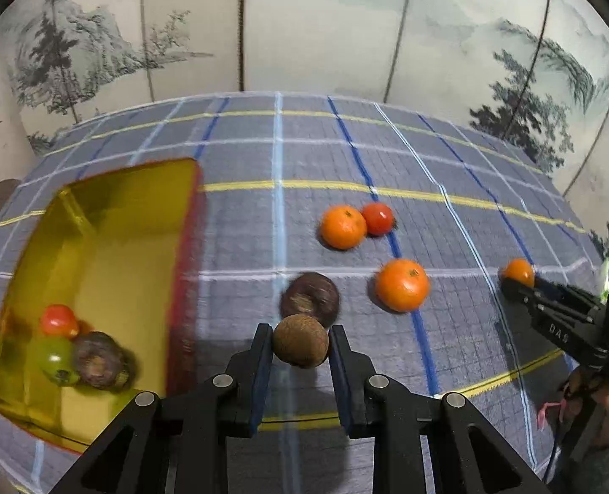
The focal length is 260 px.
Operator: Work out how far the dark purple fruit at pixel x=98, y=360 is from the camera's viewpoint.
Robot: I'd estimate 0.114 m.
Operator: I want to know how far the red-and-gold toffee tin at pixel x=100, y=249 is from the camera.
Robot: Somewhere near 0.195 m.
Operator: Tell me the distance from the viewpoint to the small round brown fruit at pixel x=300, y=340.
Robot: 0.101 m from the camera.
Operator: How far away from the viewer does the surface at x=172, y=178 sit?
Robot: Roughly 0.222 m from the viewpoint.
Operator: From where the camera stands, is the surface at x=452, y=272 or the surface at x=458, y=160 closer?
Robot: The surface at x=452, y=272.
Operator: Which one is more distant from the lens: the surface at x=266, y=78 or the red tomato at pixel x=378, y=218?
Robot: The surface at x=266, y=78 is farther.
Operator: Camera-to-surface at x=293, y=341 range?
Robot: Looks like 0.101 m.
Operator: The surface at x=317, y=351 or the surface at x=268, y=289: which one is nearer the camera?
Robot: It looks like the surface at x=317, y=351 is nearer.
